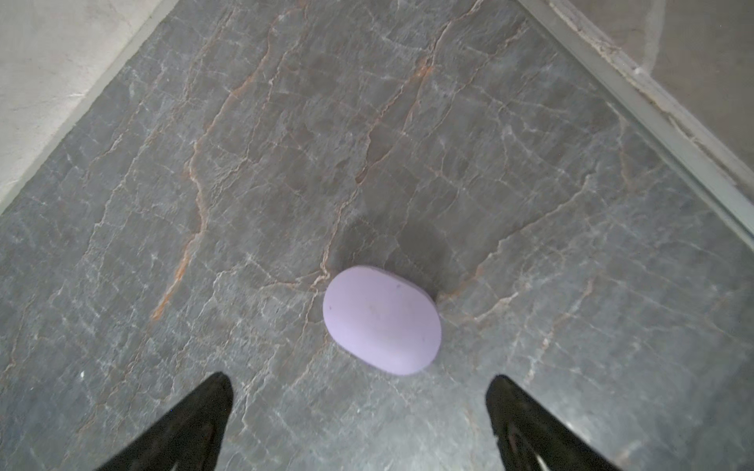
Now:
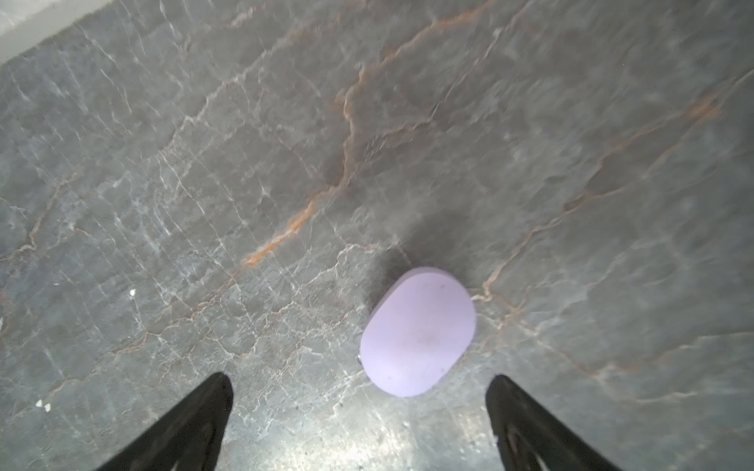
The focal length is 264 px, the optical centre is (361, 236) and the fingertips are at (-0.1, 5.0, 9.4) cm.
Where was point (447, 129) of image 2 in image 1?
[259, 159]
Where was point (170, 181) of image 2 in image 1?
[93, 274]
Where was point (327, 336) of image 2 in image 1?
[222, 356]
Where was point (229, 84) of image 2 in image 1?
[117, 190]
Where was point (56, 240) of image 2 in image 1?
[27, 352]
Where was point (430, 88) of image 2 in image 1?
[240, 136]
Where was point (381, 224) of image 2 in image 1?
[235, 248]
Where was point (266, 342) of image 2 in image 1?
[180, 379]
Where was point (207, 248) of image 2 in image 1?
[125, 316]
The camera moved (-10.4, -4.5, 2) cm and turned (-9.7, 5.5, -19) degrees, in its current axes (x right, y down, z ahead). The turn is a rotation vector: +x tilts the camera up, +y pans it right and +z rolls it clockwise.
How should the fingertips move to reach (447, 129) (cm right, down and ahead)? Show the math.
Match in image 1: (259, 159)
Lens distortion: small
Corrected for the turn = (259, 159) rotated by (9.7, -5.5, 19) degrees = (262, 66)
Parallax in x = 262 - 447 = -185 px
Pixels from centre = 262 - 361 = -99 px
Depth = (focal length * move right - pixels from centre * move ahead) / parallax = (264 * (-10.4) - (-99) * 2) / (-185) = (-2745.6 - (-198)) / (-185) = -2547.6 / (-185) = 13.8 cm
Right of the camera ≈ 4.5 cm
Down from the camera ≈ -5.3 cm
Offset = (right, down, depth) - fingertips = (4.5, -5.3, 13.8) - (-0.1, 5.0, 9.4) = (4.6, -10.3, 4.4) cm
Between the fingers? no
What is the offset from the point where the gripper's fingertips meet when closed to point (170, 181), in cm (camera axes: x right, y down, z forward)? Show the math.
Match in image 1: (93, 274)
Lens distortion: small
Corrected for the turn = (93, 274) rotated by (9.7, -5.5, 19) degrees = (40, 126)
Parallax in x = 40 - 170 = -130 px
Pixels from centre = 40 - 361 = -321 px
Depth = (focal length * move right - pixels from centre * move ahead) / parallax = (264 * (-10.4) - (-321) * 2) / (-130) = (-2745.6 - (-642)) / (-130) = -2103.6 / (-130) = 16.2 cm
Right of the camera ≈ -11.7 cm
Down from the camera ≈ -3.2 cm
Offset = (right, down, depth) - fingertips = (-11.7, -3.2, 16.2) - (-0.1, 5.0, 9.4) = (-11.6, -8.2, 6.8) cm
Between the fingers? no
